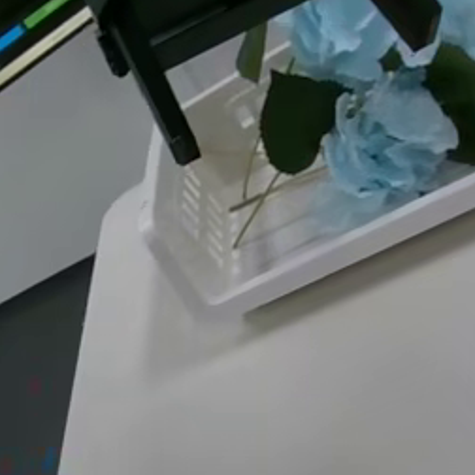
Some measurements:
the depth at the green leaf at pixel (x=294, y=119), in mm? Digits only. 583
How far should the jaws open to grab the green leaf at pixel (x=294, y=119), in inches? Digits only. 2.1
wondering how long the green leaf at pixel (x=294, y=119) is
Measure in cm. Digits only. 7.5
